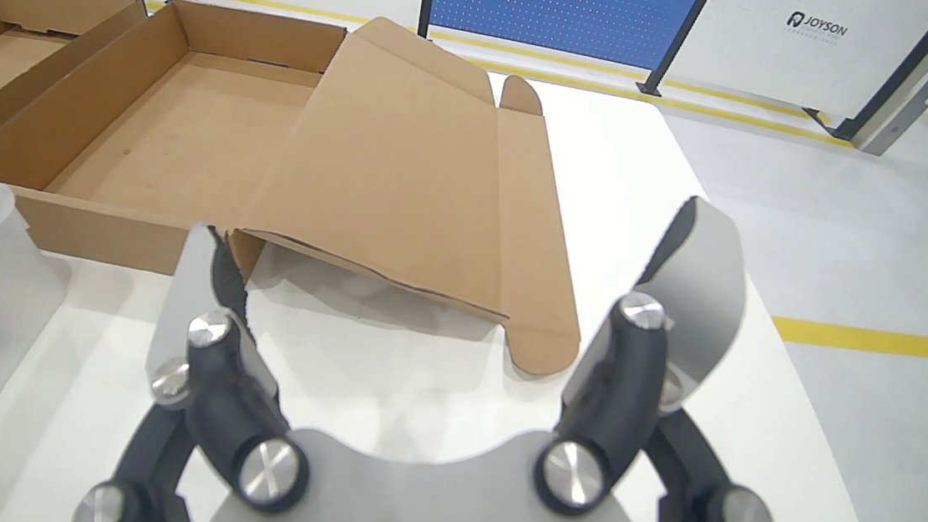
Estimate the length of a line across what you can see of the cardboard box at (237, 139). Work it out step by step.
Physical size ≈ 48.1 cm
Edges: (47, 91), (560, 222)
Apparent size = √((560 − 47)² + (222 − 91)²) = 529 px
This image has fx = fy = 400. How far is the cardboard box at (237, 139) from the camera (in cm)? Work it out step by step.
Depth = focal length × physical size ÷ apparent size = 400 × 48.1 ÷ 529 = 36.4 cm
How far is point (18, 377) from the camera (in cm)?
23.2
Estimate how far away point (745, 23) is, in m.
2.18
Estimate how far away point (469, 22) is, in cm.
238.4
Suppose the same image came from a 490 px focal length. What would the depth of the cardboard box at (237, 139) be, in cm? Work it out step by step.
Depth = focal length × physical size ÷ apparent size = 490 × 48.1 ÷ 529 = 44.6 cm
